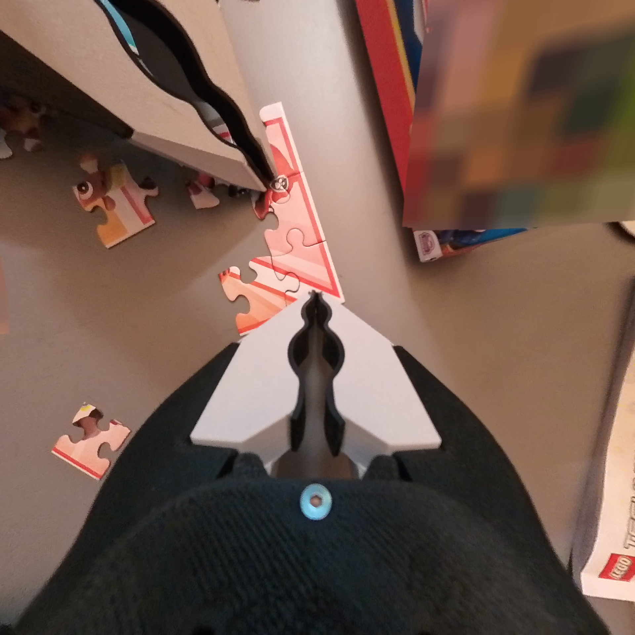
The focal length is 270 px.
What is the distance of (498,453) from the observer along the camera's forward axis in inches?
2.44

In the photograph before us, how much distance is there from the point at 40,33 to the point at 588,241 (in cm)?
25.3

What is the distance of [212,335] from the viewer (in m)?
0.160

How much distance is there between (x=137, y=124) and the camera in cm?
9.7

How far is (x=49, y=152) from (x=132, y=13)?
10.3 cm

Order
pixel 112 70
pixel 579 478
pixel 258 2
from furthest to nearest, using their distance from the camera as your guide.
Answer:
pixel 579 478 > pixel 258 2 > pixel 112 70

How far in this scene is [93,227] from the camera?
6.07 inches

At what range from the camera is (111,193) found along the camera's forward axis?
0.501ft

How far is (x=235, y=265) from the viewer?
0.514 feet

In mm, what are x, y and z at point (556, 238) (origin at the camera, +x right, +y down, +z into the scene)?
(139, -46, 155)

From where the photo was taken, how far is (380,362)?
0.087 m

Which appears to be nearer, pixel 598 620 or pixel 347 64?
pixel 598 620

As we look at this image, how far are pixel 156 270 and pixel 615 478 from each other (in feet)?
0.978

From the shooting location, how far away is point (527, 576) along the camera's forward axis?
0.041 m

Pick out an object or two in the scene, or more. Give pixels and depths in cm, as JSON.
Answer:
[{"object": "toy booklet", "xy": [615, 515], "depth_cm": 15.8}]

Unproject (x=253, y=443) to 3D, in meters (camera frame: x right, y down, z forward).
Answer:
(-0.016, 0.031, 0.064)

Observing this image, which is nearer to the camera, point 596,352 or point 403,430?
point 403,430

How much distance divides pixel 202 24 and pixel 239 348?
12.0 cm
